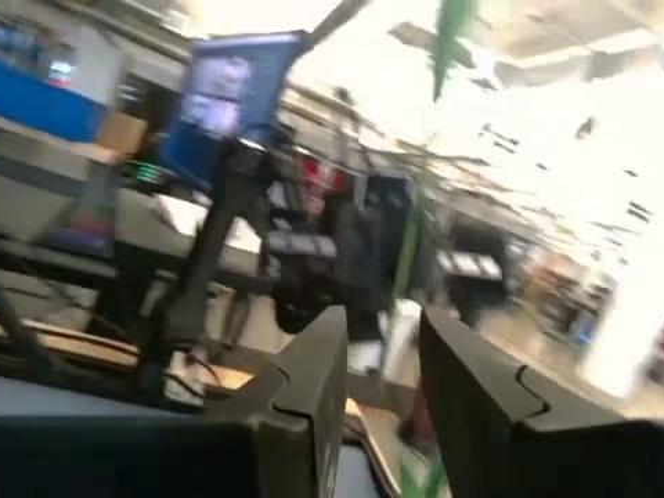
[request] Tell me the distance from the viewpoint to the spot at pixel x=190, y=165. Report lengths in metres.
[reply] Approximately 1.283 metres.
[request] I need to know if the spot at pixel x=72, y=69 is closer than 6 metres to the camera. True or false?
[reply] True.
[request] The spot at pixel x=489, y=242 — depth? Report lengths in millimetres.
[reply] Approximately 346 millimetres.
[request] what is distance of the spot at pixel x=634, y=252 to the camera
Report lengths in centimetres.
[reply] Approximately 429.0 centimetres.
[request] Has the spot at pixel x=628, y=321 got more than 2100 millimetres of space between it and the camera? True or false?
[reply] True.
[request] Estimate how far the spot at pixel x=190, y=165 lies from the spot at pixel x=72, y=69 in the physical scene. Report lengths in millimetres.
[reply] Approximately 3597 millimetres.
